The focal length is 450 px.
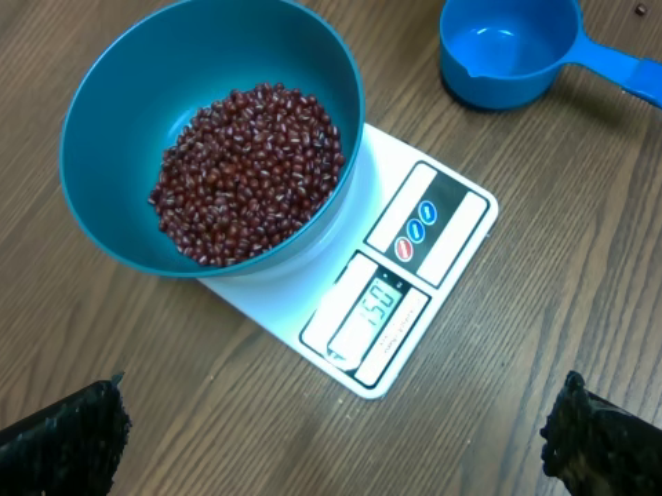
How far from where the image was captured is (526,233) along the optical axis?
11.34 inches

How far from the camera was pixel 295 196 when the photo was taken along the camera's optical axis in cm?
26.7

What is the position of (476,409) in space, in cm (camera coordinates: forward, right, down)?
(26.4, 8.7, 9.7)

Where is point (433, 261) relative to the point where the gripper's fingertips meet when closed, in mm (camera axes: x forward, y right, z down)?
(183, 62, -26)

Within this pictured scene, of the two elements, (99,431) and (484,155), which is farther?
(484,155)

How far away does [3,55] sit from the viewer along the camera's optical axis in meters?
0.423

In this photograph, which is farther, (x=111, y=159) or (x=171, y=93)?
(x=171, y=93)

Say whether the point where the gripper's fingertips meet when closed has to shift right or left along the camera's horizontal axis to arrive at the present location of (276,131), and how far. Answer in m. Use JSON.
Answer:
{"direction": "left", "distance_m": 0.035}

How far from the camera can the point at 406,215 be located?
28.6cm

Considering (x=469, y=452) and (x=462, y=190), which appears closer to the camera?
(x=469, y=452)

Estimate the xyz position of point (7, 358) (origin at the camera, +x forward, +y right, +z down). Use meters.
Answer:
(0.331, -0.236, 0.081)

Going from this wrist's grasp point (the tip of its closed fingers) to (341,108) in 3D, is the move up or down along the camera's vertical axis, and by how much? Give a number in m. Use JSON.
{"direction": "up", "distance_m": 0.116}

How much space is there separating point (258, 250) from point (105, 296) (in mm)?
145

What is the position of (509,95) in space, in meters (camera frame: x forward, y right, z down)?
(0.293, 0.119, -0.101)

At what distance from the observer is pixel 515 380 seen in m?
0.264

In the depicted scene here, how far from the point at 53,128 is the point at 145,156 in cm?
15.4

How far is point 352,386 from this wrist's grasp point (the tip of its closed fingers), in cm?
17.8

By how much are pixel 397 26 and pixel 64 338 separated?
0.345 meters

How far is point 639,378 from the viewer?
0.252m

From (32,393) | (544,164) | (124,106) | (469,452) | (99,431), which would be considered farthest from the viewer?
(32,393)

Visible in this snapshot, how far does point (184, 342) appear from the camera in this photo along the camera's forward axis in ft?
1.016

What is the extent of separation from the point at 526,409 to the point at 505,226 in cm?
11.5

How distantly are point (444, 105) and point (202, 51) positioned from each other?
17.1cm

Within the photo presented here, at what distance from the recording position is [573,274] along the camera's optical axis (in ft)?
0.903

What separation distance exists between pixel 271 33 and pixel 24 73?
28.2cm

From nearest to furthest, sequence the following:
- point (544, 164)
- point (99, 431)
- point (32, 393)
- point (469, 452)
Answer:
point (99, 431), point (469, 452), point (544, 164), point (32, 393)

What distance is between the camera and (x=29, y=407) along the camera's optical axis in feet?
1.041
